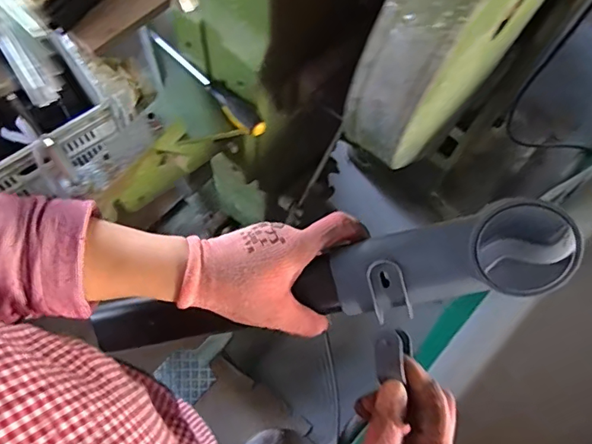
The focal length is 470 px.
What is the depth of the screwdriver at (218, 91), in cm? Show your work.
Opposite edges: (154, 30), (255, 136)
Actual size across the view ≈ 21.2 cm
Size in pixels = √((255 − 154)² + (136 − 30)²) = 146 px
Depth = focal length × actual size ÷ size in pixels = 470 × 21.2 ÷ 146 = 68.2 cm
